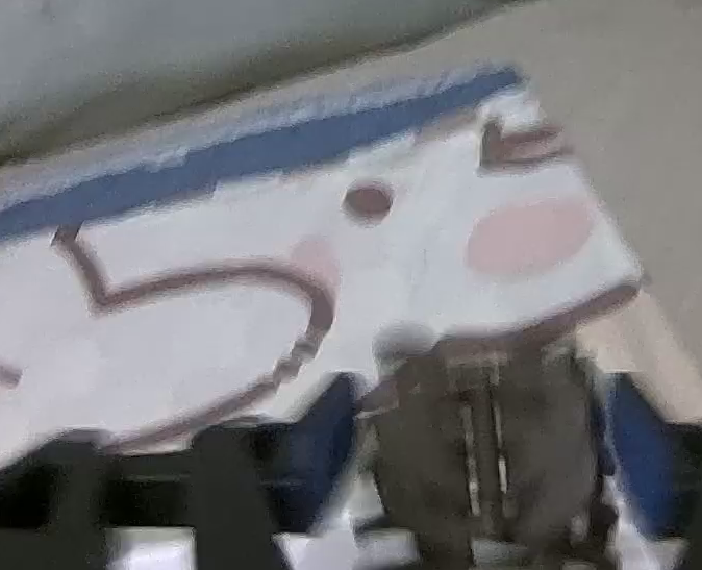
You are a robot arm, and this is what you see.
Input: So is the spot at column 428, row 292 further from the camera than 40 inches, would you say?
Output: No
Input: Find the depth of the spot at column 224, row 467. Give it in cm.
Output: About 8.9 centimeters
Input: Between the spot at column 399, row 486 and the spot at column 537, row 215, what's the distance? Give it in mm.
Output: About 262 millimeters
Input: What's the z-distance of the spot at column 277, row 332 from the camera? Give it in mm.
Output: About 374 millimeters
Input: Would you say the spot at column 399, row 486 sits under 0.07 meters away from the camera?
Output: No
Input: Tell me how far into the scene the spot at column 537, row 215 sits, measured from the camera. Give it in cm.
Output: About 36.3 centimeters
